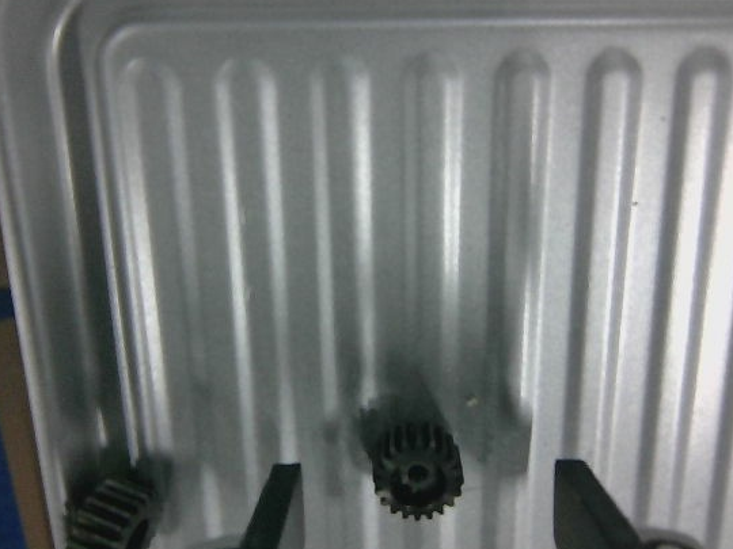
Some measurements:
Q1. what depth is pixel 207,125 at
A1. The camera is 140 mm from pixel 207,125.

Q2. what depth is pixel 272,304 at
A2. The camera is 151 mm from pixel 272,304.

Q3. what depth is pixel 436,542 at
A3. The camera is 168 mm from pixel 436,542.

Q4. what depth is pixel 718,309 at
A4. The camera is 153 mm from pixel 718,309.

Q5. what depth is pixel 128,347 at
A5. The camera is 152 mm from pixel 128,347.

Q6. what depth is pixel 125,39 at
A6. The camera is 135 mm from pixel 125,39.

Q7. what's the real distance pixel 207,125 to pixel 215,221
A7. I'd say 22 mm.

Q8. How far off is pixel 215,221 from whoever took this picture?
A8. It's about 145 mm away.

